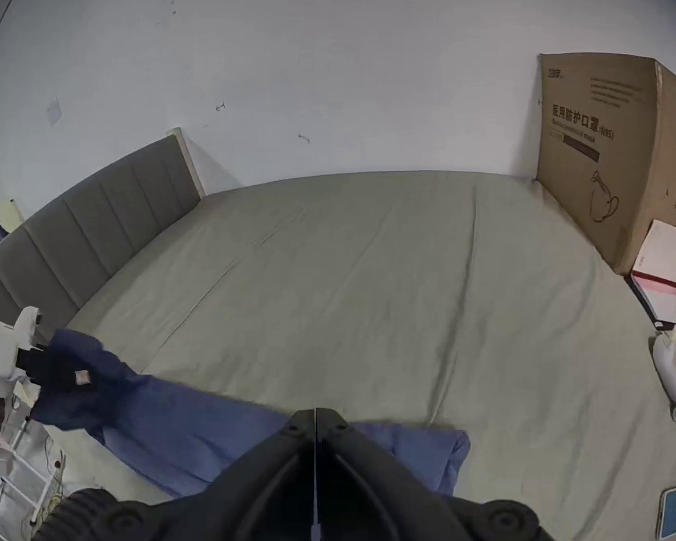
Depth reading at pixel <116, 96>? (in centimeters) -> 92.5 centimetres, roughly.
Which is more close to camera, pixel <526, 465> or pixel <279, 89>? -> Pixel <526, 465>.
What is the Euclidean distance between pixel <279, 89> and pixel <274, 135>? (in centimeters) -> 19.6 centimetres
